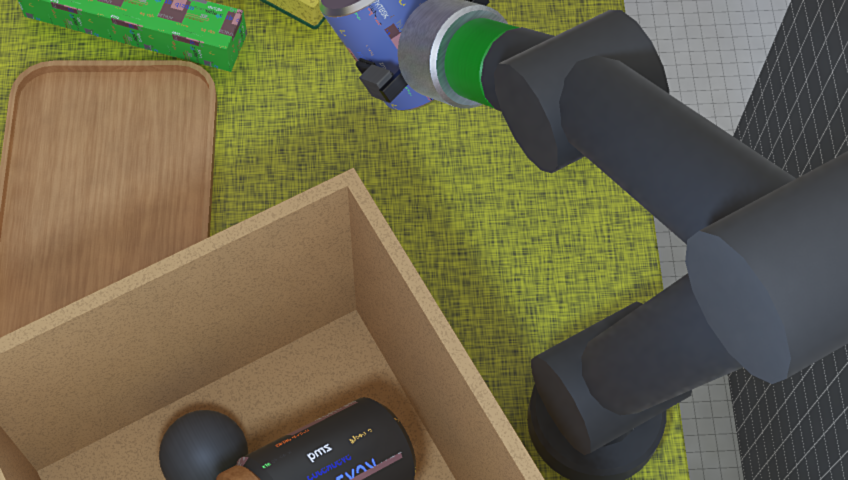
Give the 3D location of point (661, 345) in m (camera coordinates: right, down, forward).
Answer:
(0.137, 0.061, 0.816)

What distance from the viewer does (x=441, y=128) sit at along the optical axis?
1.236 metres

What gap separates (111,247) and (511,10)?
418 mm

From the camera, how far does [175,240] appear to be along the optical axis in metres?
1.181

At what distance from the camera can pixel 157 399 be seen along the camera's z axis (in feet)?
3.606

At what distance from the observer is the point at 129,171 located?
3.966 feet

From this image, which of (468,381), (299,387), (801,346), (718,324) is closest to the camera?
(801,346)

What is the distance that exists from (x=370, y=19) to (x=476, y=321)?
26.3 centimetres

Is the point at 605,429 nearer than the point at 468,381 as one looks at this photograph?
No

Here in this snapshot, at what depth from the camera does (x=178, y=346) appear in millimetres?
1037

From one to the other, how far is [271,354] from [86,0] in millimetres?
363

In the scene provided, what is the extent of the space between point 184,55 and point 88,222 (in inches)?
6.98

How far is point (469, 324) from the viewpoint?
1.156 m

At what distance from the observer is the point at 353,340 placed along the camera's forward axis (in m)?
1.145

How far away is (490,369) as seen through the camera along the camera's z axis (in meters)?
1.140

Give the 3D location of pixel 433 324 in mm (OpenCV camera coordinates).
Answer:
(6, 55, 919)

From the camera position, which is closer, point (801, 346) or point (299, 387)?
point (801, 346)

